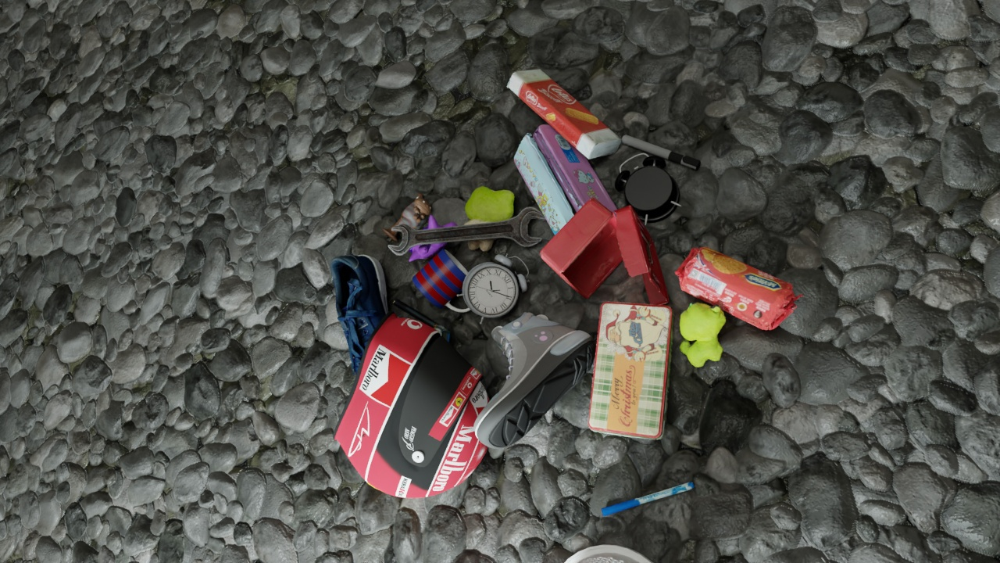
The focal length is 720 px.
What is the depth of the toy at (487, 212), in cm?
126.9
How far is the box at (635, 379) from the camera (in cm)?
110.3
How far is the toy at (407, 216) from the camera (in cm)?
133.1
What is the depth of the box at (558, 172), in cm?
123.2
